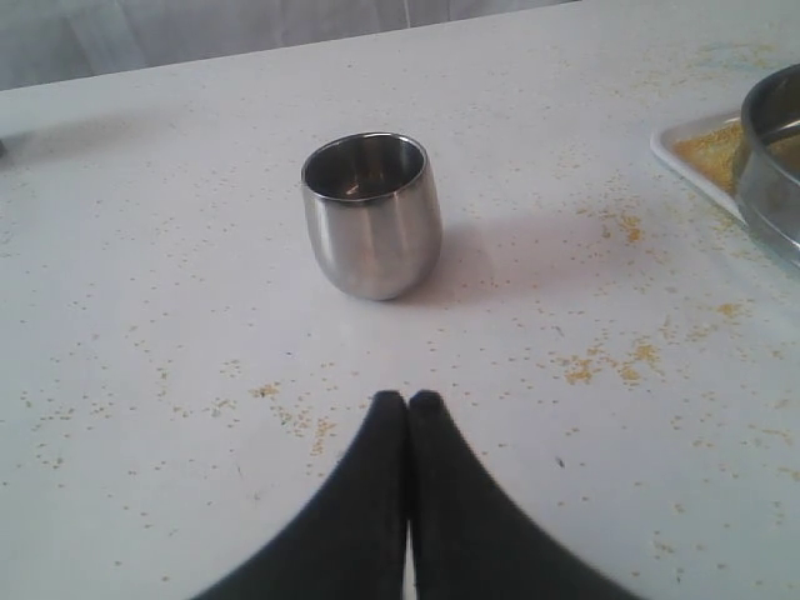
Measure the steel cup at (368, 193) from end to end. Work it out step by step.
Real size ≈ 9.4 cm
Edge pixels: (356, 133), (389, 299)
Apparent size = √((389 - 356)² + (299 - 133)²) = 169 px
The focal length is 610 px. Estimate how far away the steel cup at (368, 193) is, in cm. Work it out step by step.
Depth = focal length · real size / apparent size = 610 · 9.4 / 169 = 33.9 cm
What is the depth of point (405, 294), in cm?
35.4
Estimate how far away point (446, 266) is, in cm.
36.8
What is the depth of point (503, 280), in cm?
35.4
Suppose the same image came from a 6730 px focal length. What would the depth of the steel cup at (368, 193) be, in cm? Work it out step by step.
Depth = focal length · real size / apparent size = 6730 · 9.4 / 169 = 374.3 cm
